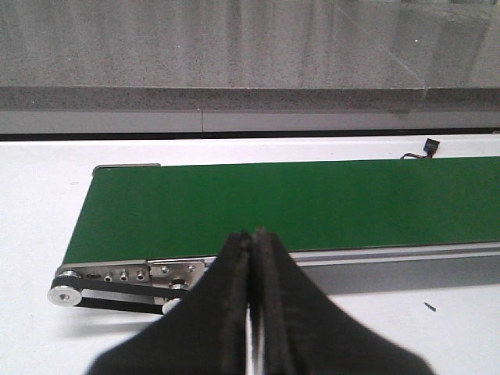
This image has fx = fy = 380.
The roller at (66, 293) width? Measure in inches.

Probably around 1.0 inches.

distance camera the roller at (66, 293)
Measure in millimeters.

Depth: 331 millimeters.

